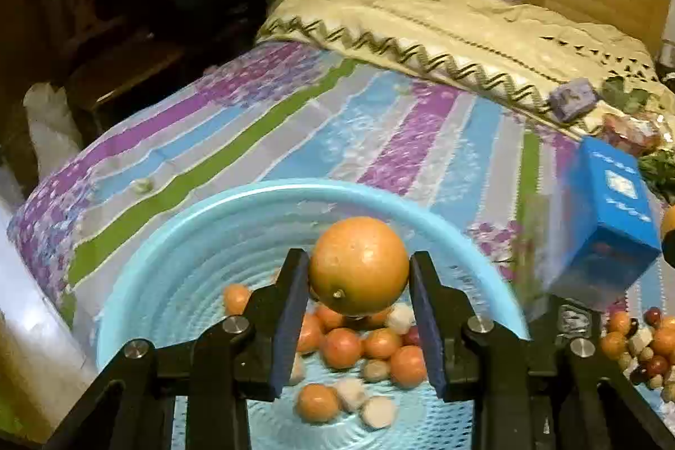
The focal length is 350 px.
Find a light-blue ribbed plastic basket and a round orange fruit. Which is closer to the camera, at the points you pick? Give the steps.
Light-blue ribbed plastic basket: pixel (152, 282), depth ≈ 25.6 cm
Round orange fruit: pixel (359, 266), depth ≈ 10.9 cm
Depths: 10.9 < 25.6
Answer: round orange fruit
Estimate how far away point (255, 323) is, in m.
0.077
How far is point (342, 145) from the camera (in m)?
0.580
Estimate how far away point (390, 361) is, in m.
0.300
